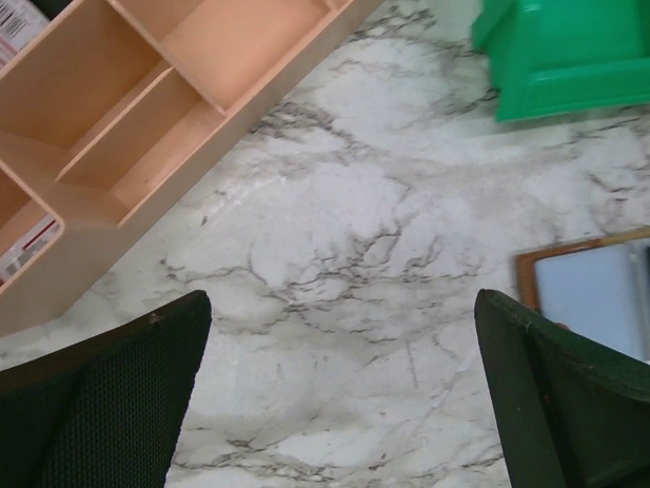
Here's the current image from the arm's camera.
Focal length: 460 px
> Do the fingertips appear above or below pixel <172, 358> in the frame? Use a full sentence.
In the frame, the fingertips are above pixel <172, 358>.
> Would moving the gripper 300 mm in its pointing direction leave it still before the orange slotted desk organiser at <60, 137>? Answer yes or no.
no
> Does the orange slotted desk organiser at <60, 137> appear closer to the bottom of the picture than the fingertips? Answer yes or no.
No.
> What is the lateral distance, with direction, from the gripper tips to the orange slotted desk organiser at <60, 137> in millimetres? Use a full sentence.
The lateral move that lines the hand up with the orange slotted desk organiser at <60, 137> is 156 mm to the left.
